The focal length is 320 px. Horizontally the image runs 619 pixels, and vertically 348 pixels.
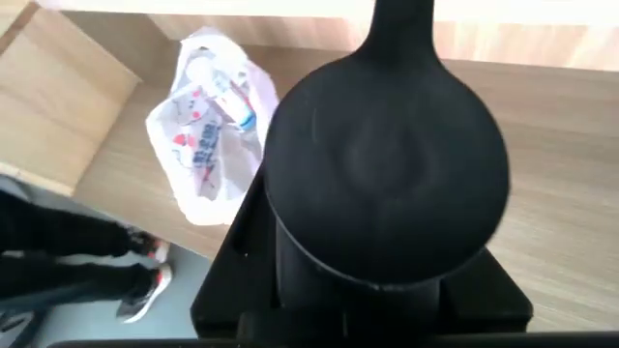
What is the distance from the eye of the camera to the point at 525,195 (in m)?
0.480

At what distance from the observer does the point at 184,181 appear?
0.574 metres

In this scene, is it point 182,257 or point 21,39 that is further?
point 182,257

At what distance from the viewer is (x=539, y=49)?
1.650 ft

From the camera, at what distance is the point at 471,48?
0.547m

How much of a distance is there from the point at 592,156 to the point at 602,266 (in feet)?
0.542

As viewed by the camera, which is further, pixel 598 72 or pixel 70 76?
pixel 70 76

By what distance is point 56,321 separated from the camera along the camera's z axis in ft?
4.807

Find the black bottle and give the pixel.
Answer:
[387,174]

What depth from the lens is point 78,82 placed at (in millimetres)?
703

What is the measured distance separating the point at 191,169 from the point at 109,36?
39.1 centimetres

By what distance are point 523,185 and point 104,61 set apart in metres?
0.896

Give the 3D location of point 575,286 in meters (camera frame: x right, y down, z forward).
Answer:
(0.357, 0.154, 0.421)

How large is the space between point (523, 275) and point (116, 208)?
76.5 cm

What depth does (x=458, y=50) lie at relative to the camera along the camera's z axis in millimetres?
560

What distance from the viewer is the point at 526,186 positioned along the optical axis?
48.6 centimetres

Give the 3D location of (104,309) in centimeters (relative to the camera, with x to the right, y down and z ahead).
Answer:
(-92.5, 62.5, 141.5)

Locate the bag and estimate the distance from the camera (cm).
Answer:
[209, 145], 68.6 cm

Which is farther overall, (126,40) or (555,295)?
(126,40)
